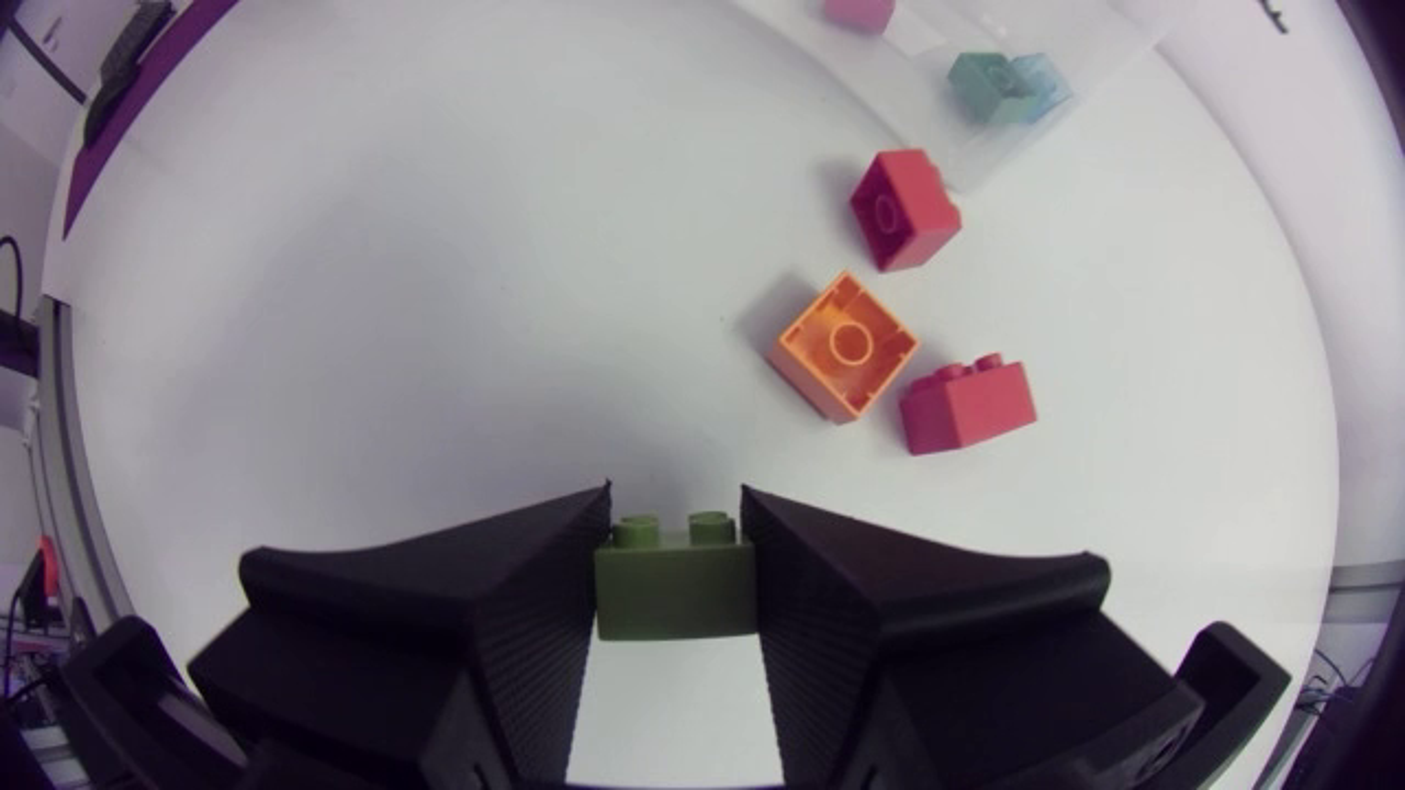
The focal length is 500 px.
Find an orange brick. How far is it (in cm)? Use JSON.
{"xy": [841, 352], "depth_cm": 14.3}
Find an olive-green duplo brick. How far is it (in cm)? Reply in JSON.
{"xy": [675, 582], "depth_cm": 8.8}
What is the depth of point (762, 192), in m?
0.171
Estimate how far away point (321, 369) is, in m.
0.153
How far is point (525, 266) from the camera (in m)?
0.163
